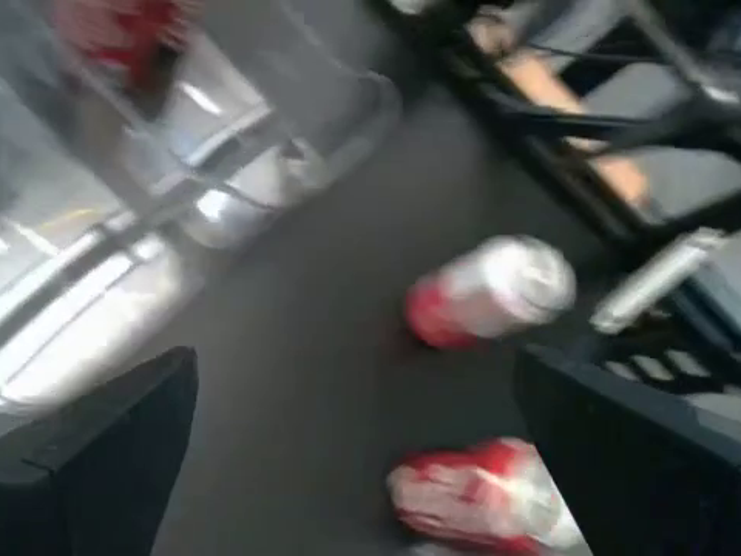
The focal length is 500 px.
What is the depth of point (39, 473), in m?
0.057
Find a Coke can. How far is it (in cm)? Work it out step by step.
Pixel: (500, 291)
Endpoints: (477, 251), (501, 334)
Size in pixels = √((501 − 477)² + (334 − 251)²) = 86 px
True size ≈ 6.5 cm
Distance = focal length × true size ÷ size in pixels = 500 × 6.5 ÷ 86 = 37.8 cm
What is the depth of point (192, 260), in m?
0.378
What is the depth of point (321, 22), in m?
0.515
